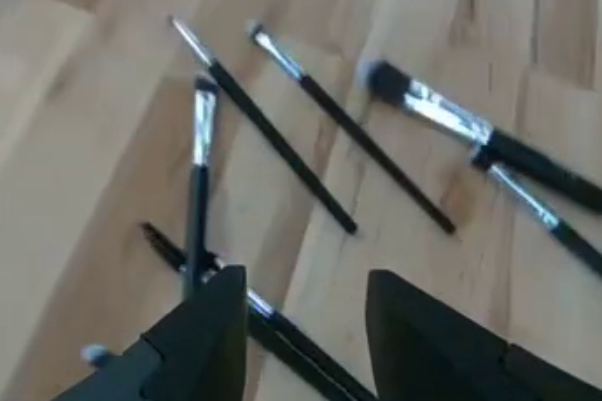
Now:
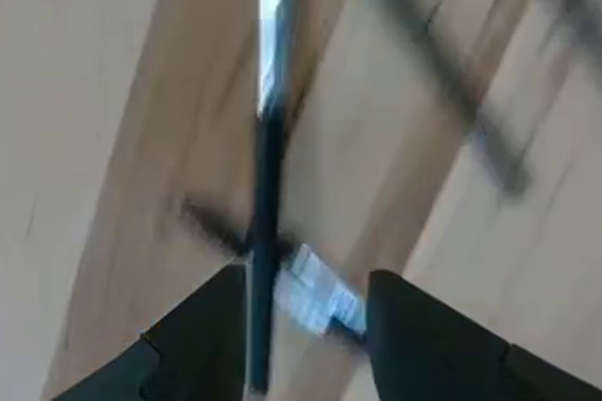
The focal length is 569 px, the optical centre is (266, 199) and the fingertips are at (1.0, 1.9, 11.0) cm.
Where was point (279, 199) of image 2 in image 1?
[205, 230]
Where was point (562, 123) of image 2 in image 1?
[369, 198]
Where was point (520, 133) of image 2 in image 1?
[347, 202]
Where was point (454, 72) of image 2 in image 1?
[302, 169]
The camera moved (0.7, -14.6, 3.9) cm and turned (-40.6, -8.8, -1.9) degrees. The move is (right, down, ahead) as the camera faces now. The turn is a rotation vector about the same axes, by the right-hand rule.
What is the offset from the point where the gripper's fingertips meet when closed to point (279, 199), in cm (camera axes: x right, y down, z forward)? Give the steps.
In image 1: (205, 230)
Lens distortion: small
Corrected for the turn = (205, 230) rotated by (40.6, 8.8, 1.9) degrees = (299, -238)
Shift in y = -238 - 199 = -437 px
Pixels from centre = -238 - 199 = -437 px
Depth = (focal length * move down - pixels from centre * move ahead) / shift = (569 * (-14.6) - (-437) * 3.9) / (-437) = (-8307.4 - (-1704.3)) / (-437) = -6603.1 / (-437) = 15.1 cm
Right of the camera = (x - centre x) * depth / focal length = (279 - 266) * 15.1 / 569 = 0.3 cm
Down from the camera = (y - centre y) * depth / focal length = (199 - 199) * 15.1 / 569 = 0.0 cm
Offset = (right, down, depth) - fingertips = (0.3, 0.0, 15.1) - (1.0, 1.9, 11.0) = (-0.7, -1.9, 4.1) cm
Between the fingers? no
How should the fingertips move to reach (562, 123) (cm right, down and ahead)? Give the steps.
In image 1: (369, 198)
Lens distortion: small
Corrected for the turn = (369, 198) rotated by (40.6, 8.8, 1.9) degrees = (526, -298)
Shift in y = -298 - 123 = -421 px
Pixels from centre = -298 - 199 = -497 px
Depth = (focal length * move down - pixels from centre * move ahead) / shift = (569 * (-14.6) - (-497) * 3.9) / (-421) = (-8307.4 - (-1938.3)) / (-421) = -6369.1 / (-421) = 15.1 cm
Right of the camera = (x - centre x) * depth / focal length = (562 - 266) * 15.1 / 569 = 7.9 cm
Down from the camera = (y - centre y) * depth / focal length = (123 - 199) * 15.1 / 569 = -2.0 cm
Offset = (right, down, depth) - fingertips = (7.9, -2.0, 15.1) - (1.0, 1.9, 11.0) = (6.9, -3.9, 4.1) cm
Between the fingers? no
